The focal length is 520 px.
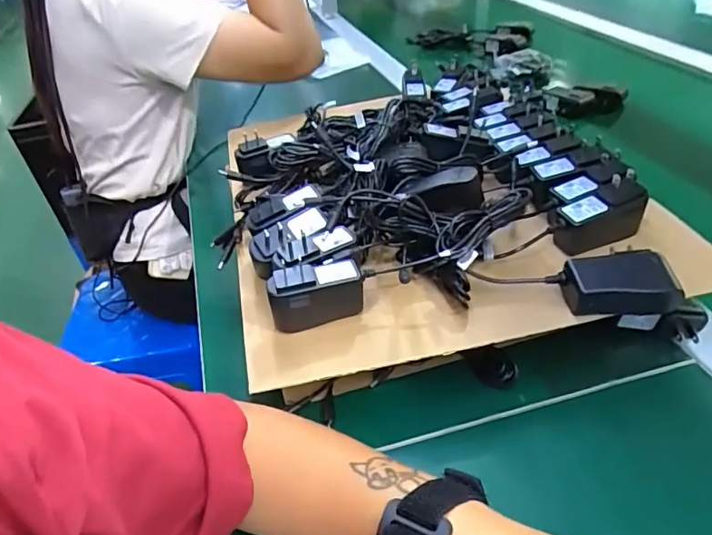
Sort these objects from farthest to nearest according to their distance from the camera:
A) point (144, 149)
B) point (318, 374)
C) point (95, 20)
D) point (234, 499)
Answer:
point (144, 149)
point (95, 20)
point (318, 374)
point (234, 499)

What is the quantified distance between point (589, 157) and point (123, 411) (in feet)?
1.42

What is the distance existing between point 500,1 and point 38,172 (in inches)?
53.28

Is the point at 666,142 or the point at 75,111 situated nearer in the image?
the point at 75,111

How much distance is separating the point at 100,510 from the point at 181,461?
0.194 ft

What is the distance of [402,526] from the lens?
0.24m

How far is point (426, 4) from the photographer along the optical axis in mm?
2130

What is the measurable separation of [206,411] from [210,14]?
1.798 ft

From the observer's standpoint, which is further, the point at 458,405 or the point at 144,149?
the point at 144,149

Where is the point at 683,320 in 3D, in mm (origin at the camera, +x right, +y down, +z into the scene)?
(266, 44, 443)

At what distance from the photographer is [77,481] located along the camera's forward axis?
20.2 cm

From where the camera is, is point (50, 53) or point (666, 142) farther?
point (666, 142)

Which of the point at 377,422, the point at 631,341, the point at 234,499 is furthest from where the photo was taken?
the point at 631,341

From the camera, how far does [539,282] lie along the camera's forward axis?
416mm

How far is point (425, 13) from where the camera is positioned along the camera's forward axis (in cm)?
215.4

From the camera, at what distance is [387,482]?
0.880 ft

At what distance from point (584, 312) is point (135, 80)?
2.117 ft

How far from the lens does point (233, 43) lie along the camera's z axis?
691 millimetres

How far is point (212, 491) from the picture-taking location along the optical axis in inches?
10.95

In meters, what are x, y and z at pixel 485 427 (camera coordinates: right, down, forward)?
(0.101, 0.125, 0.407)

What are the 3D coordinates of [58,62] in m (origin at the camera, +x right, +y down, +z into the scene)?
(-0.415, -0.285, 0.706)

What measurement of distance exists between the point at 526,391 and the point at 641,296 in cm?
11.1

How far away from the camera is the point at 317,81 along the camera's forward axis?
3.680 feet
